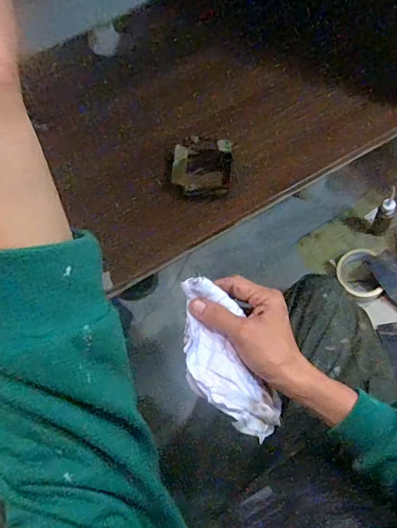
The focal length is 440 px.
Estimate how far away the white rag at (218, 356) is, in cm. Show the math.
Endpoints: (191, 278), (260, 444)
Real size ≈ 18.3 cm
Size in the image = sqrt((260 - 191)^2 + (444 - 278)^2) = 180 px
Distance = focal length * real size / size in the image = 440 * 18.3 / 180 = 44.7 cm
